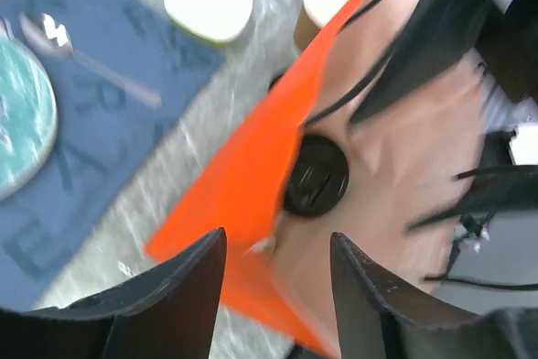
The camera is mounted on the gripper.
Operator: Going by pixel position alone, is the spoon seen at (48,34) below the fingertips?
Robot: No.
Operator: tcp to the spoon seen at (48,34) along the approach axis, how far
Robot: About 0.323 metres along the axis.
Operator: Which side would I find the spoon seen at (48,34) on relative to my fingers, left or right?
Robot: Left, I think.
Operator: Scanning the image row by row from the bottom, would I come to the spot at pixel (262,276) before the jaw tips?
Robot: Yes.
